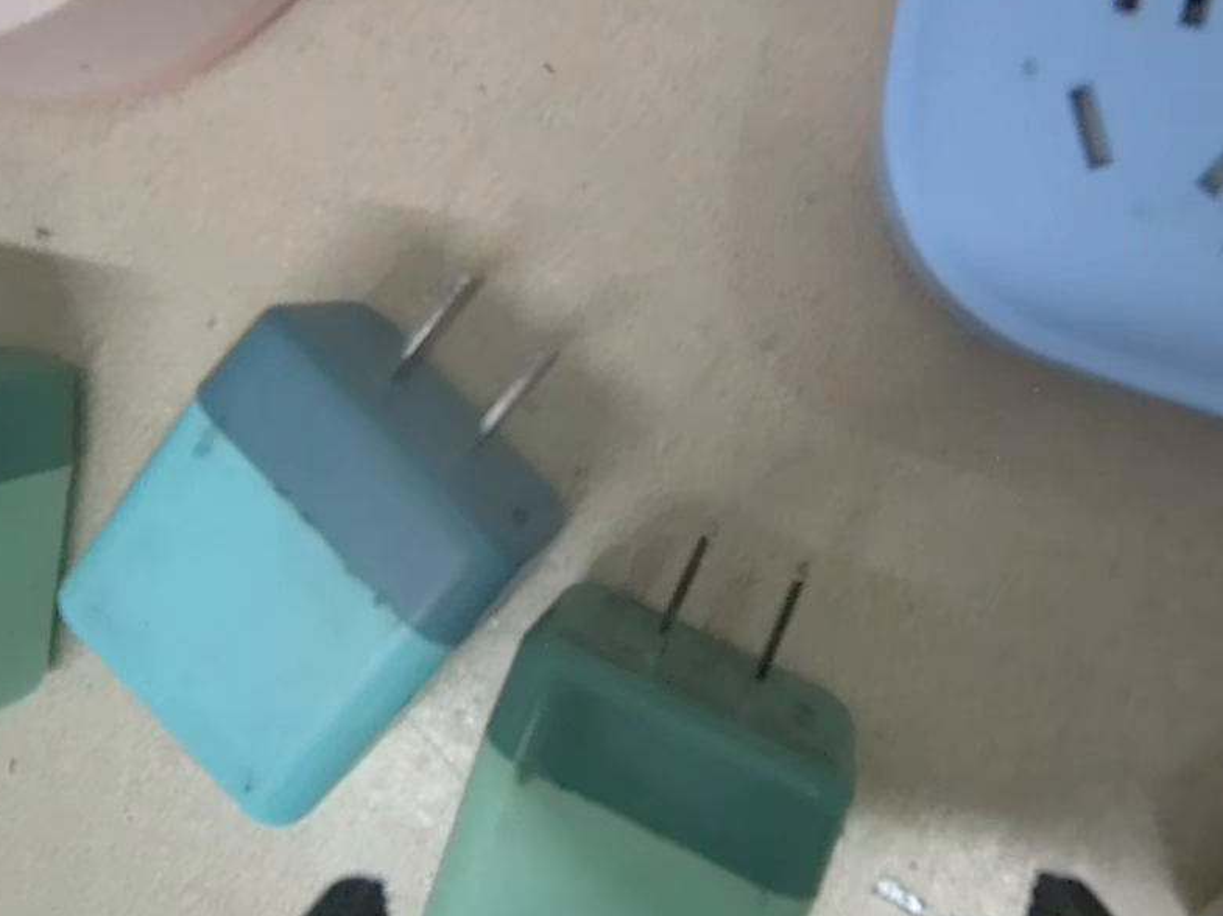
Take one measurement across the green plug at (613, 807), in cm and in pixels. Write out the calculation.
Physical size: about 4.0 cm
Edge pixels: (478, 755), (818, 887)
Size in pixels = sqrt((818 - 478)^2 + (887 - 755)^2) = 365 px
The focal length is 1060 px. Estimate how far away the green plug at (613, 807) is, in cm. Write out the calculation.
Depth = focal length * physical size / size in pixels = 1060 * 4.0 / 365 = 11.6 cm
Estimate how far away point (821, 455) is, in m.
0.137
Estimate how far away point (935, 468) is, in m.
0.136
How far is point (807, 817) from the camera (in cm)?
11.5
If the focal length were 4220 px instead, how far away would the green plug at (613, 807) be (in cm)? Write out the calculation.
Depth = focal length * physical size / size in pixels = 4220 * 4.0 / 365 = 46.2 cm
